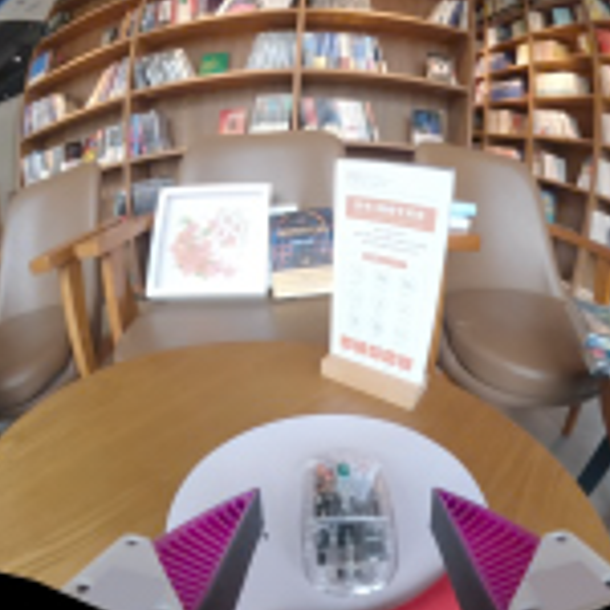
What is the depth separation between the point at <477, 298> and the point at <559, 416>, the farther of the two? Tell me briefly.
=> Close to 7.1 inches.
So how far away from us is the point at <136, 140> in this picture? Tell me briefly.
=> Close to 62.4 inches.
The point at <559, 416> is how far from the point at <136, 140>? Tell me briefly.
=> approx 91.4 inches
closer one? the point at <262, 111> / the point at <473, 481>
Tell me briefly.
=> The point at <473, 481>, it seems.
